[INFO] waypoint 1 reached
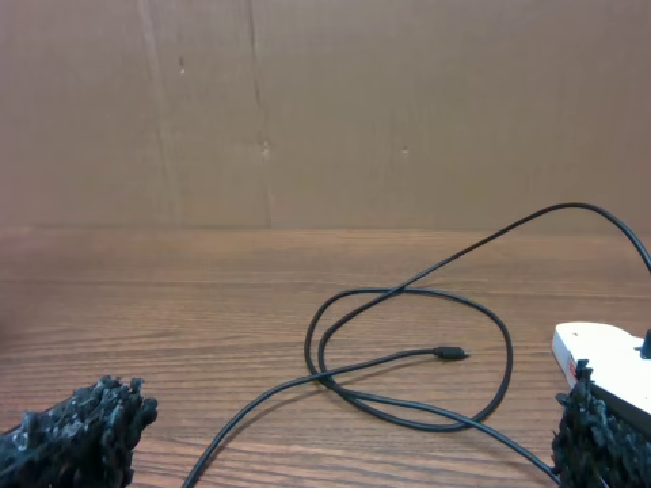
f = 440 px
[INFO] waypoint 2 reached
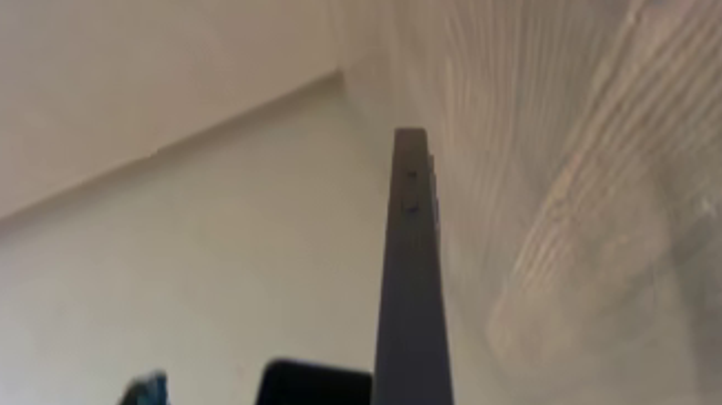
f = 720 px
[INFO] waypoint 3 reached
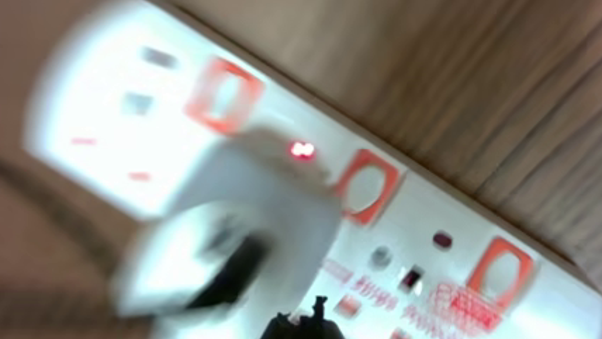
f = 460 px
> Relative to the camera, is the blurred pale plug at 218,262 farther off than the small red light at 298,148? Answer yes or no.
no
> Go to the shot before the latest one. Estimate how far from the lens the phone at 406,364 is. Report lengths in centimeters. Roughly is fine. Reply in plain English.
About 9 cm.
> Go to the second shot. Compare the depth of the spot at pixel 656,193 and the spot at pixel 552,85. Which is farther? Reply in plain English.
The spot at pixel 552,85 is further away.
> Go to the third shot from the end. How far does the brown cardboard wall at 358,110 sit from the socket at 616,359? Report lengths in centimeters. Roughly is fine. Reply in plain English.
Approximately 41 cm.
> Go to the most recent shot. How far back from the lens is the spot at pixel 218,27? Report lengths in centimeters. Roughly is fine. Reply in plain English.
Depth: 17 cm.
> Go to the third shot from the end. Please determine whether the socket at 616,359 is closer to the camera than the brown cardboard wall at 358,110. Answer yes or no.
yes
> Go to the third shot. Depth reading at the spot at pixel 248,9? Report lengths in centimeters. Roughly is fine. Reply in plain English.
It's 16 cm away.
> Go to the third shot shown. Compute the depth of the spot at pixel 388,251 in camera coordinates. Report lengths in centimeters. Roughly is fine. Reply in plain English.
Maybe 15 cm.
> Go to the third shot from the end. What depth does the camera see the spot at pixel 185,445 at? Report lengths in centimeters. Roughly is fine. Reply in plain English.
Somewhere near 31 cm.
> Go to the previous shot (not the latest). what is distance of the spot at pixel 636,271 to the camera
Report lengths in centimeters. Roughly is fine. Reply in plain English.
The depth is 34 cm.
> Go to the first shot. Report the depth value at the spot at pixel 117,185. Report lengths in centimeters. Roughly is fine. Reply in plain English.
Approximately 67 cm.
